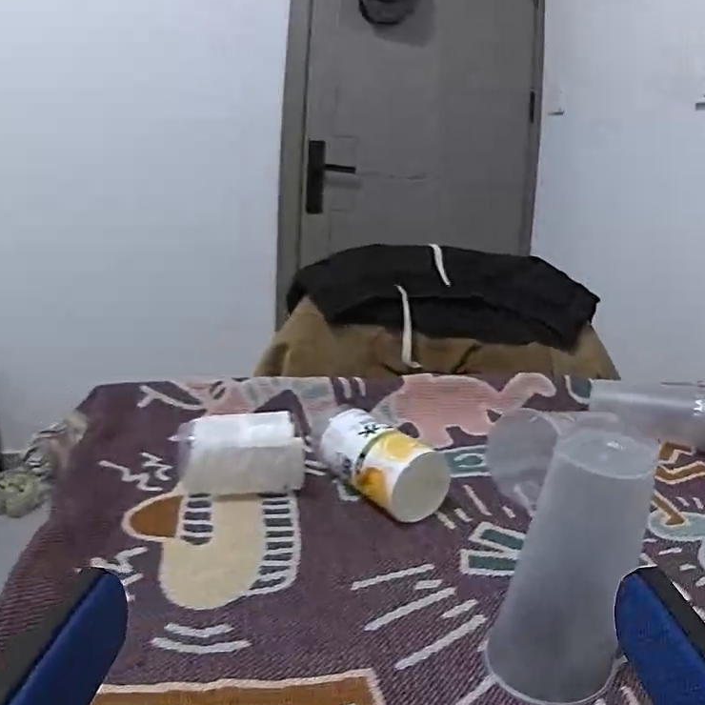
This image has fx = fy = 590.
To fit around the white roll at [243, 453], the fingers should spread 0.07 m.
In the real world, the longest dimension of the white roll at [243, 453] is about 0.10 m.
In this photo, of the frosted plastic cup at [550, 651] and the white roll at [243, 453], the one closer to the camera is the frosted plastic cup.
